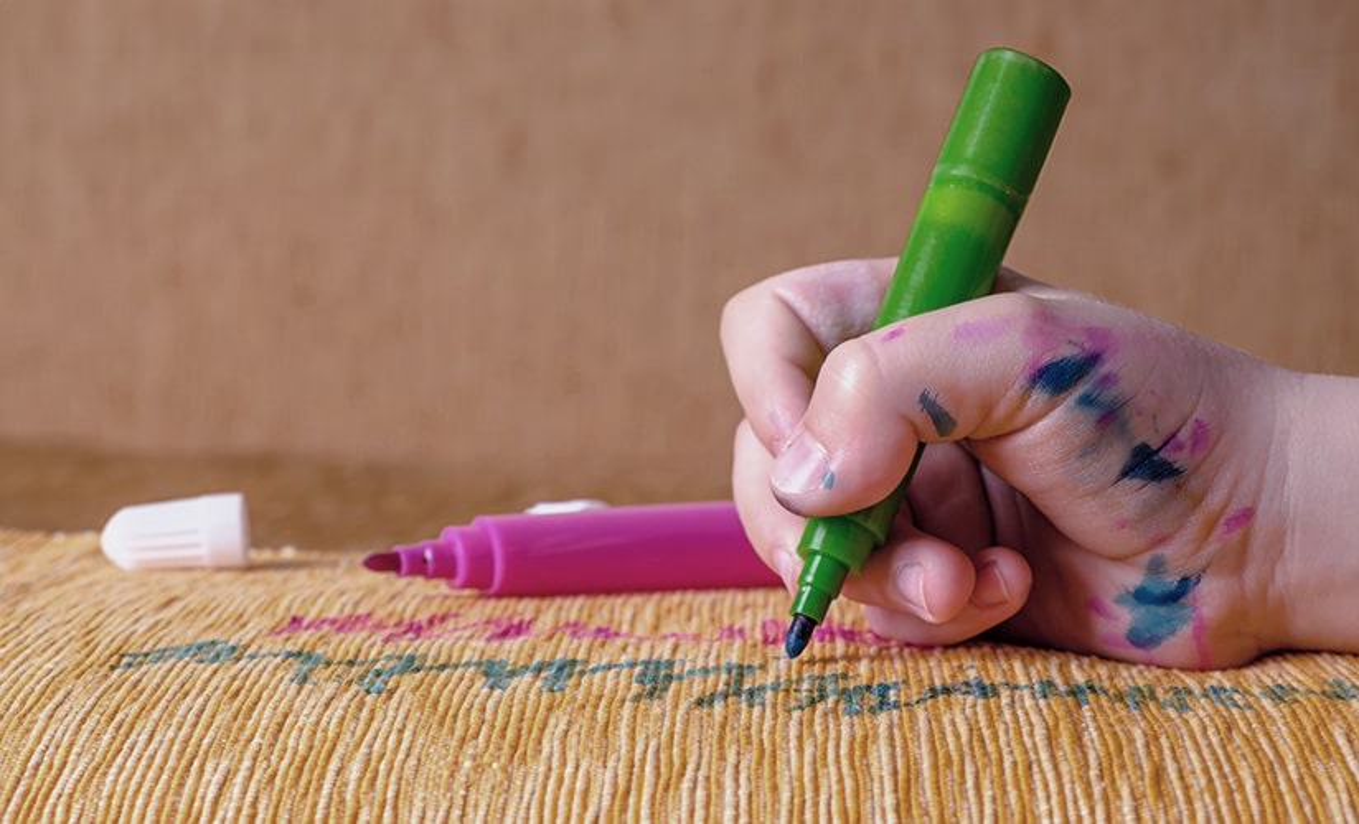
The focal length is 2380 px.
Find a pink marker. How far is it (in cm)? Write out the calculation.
Pixel: (587, 551)
Edge pixels: (363, 564), (752, 547)
Apparent span = √((752 − 363)² + (564 − 547)²) = 389 px
Real span ≈ 8.2 cm
Distance from the camera = focal length × real span / apparent span = 2380 × 8.2 / 389 = 50.2 cm
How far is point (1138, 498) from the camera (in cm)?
42.2
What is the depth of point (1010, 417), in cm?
41.5
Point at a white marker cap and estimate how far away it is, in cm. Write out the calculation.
Pixel: (180, 534)
Edge pixels: (99, 541), (249, 528)
Apparent span = √((249 − 99)² + (541 − 528)²) = 151 px
Real span ≈ 3.4 cm
Distance from the camera = focal length × real span / apparent span = 2380 × 3.4 / 151 = 53.6 cm
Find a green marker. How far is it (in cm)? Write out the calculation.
Pixel: (947, 272)
Edge pixels: (794, 653), (1026, 55)
Apparent span = √((1026 − 794)² + (653 − 55)²) = 641 px
Real span ≈ 11.5 cm
Distance from the camera = focal length × real span / apparent span = 2380 × 11.5 / 641 = 42.7 cm
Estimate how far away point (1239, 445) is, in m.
0.426
